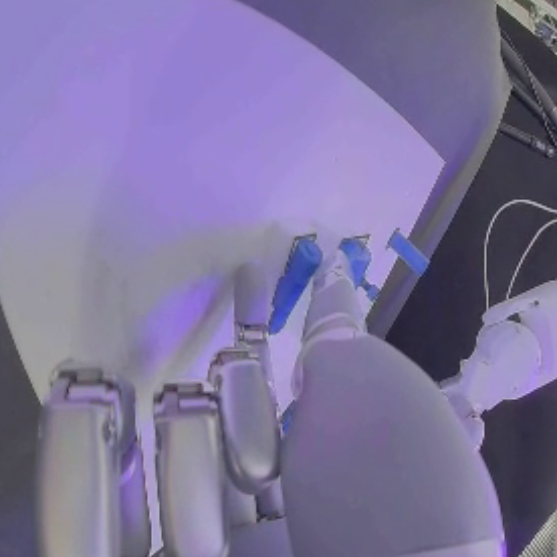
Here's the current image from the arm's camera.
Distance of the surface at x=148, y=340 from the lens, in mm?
approx. 105 mm

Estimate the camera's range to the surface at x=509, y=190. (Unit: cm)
approx. 53.2 cm

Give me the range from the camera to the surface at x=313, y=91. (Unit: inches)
approx. 4.2 in

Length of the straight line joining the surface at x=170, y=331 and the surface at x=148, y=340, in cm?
approx. 1.1 cm

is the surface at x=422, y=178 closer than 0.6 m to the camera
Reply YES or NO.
YES

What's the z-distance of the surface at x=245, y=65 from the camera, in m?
approx. 0.082 m

